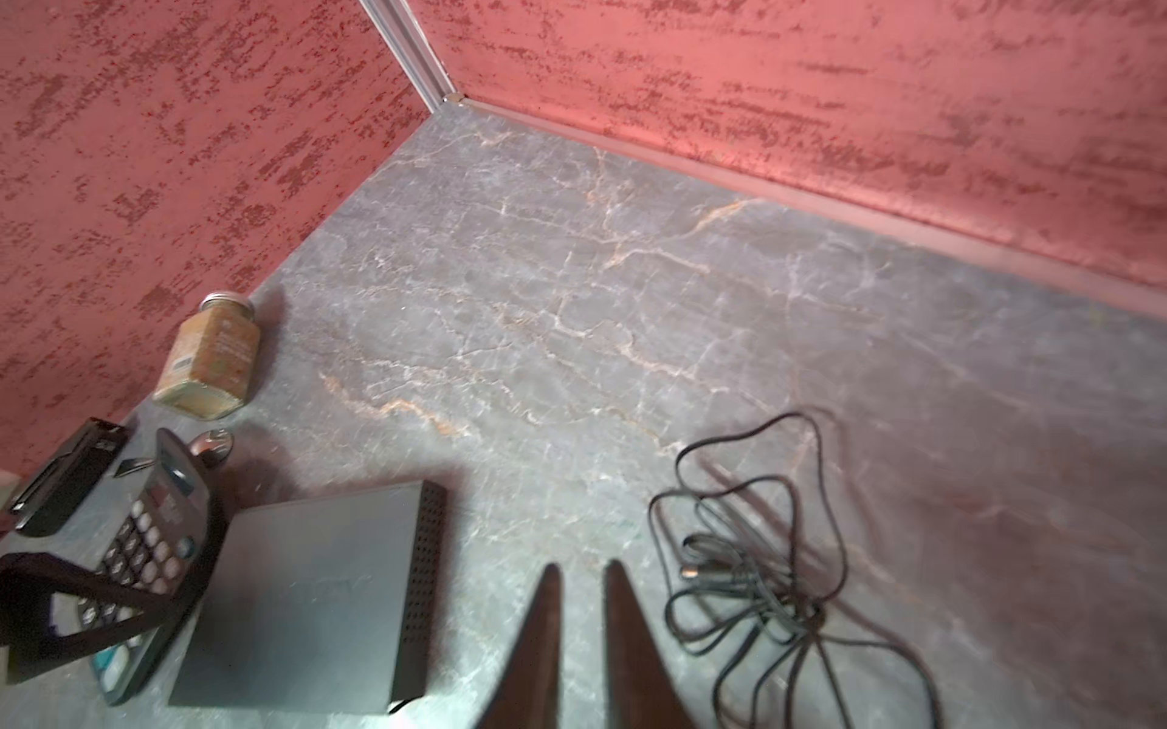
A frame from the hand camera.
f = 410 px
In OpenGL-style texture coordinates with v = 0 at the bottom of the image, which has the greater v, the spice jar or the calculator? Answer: the spice jar
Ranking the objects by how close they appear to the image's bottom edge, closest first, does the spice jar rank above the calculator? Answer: no
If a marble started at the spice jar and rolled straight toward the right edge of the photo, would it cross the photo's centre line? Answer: yes
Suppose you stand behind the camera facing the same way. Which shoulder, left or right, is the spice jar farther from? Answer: right
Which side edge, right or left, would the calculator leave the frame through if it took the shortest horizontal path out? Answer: left
